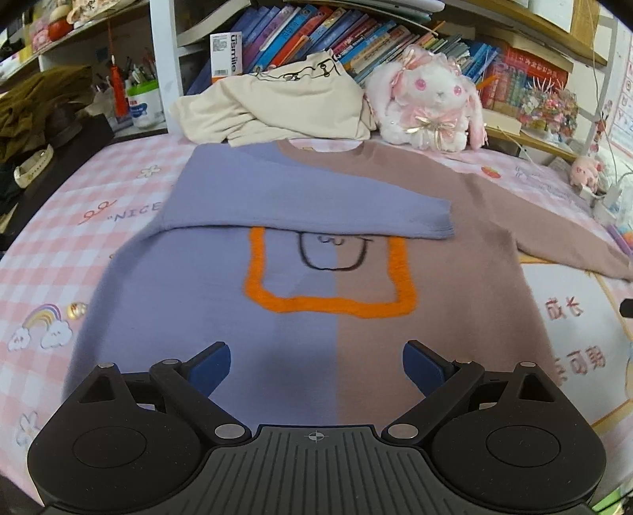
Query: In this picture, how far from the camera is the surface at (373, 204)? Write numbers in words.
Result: thirty centimetres
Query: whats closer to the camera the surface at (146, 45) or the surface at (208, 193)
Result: the surface at (208, 193)
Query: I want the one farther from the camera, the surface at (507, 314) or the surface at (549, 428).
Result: the surface at (507, 314)
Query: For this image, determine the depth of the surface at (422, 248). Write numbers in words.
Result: twenty-six centimetres
